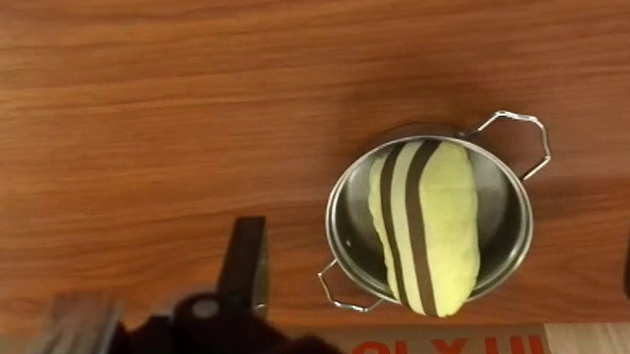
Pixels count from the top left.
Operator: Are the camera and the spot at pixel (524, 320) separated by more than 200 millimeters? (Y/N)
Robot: Y
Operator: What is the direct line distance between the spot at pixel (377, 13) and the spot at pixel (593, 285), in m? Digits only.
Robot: 0.191
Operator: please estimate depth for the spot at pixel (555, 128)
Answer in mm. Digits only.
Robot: 322
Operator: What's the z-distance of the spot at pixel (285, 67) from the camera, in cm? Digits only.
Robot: 32.6
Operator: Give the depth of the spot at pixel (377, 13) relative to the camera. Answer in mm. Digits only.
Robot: 307
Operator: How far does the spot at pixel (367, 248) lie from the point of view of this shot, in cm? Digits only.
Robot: 34.8
